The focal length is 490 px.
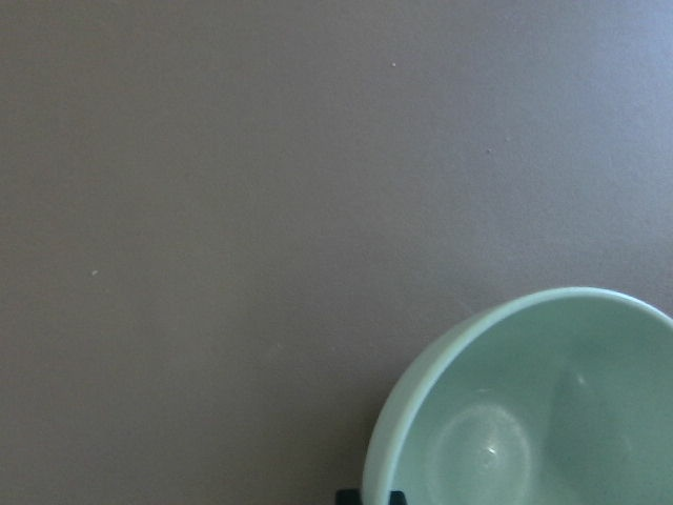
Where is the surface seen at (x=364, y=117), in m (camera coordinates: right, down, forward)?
(0.011, -0.057, 0.201)

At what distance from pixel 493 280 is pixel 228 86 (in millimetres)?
134

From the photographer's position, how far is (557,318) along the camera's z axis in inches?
6.89

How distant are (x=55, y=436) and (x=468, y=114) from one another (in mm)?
201

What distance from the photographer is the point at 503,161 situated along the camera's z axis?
0.22 metres

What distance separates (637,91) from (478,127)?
94 mm

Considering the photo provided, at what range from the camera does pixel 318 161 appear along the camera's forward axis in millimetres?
194

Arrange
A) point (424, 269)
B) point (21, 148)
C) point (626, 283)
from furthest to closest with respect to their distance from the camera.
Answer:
point (626, 283) > point (424, 269) > point (21, 148)

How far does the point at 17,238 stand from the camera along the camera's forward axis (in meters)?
0.16

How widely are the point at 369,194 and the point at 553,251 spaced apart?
0.09 metres

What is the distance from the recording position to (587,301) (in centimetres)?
17.0

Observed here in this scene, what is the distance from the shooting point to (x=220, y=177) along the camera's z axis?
0.600 ft

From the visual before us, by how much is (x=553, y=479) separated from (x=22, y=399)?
196 mm

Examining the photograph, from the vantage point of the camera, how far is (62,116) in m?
0.17

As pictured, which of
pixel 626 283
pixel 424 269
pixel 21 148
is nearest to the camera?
pixel 21 148

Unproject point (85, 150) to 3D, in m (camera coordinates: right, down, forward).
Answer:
(-0.088, -0.037, 0.171)

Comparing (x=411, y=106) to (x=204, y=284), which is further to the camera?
(x=411, y=106)

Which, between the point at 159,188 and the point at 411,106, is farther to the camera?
the point at 411,106

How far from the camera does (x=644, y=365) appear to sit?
17.5 centimetres

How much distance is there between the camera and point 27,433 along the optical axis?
0.16 m

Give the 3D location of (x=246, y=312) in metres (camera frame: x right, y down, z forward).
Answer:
(-0.033, 0.021, 0.181)

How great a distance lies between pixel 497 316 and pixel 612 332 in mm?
43

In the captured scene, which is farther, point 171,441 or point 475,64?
point 475,64
